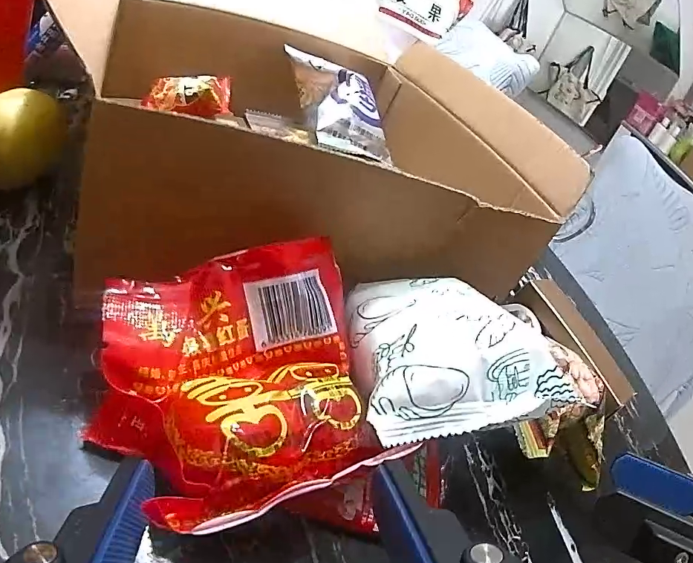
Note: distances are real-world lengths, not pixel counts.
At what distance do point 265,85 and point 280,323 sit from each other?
29.2 centimetres

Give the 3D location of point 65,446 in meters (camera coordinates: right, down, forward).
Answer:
(-0.087, 0.051, 0.117)

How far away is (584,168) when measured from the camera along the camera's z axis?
237mm

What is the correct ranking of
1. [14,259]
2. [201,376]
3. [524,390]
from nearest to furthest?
[201,376], [524,390], [14,259]

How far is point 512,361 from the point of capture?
0.466 feet

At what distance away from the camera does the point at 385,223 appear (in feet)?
0.583

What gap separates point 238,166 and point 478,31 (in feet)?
2.793

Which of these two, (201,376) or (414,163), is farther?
(414,163)

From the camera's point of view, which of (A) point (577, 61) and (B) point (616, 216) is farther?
(A) point (577, 61)

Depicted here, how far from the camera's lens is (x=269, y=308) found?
0.130 meters

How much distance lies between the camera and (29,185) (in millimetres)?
196

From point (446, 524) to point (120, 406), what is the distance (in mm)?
94

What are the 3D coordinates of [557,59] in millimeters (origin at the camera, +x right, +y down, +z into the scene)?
(1215, -1248, 2133)

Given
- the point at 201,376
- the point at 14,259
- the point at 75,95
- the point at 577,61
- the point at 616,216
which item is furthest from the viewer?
the point at 577,61

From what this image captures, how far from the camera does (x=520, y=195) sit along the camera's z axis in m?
0.266

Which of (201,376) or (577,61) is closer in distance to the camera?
(201,376)

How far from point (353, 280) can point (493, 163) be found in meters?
0.151

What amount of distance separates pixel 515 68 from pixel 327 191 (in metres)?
0.659

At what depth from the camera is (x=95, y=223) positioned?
5.39 inches

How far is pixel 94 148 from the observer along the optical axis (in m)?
0.118

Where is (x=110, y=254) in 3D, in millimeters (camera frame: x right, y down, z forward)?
(-83, -12, 147)

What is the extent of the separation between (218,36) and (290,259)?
0.264 metres

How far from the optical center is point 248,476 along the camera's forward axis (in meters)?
0.104
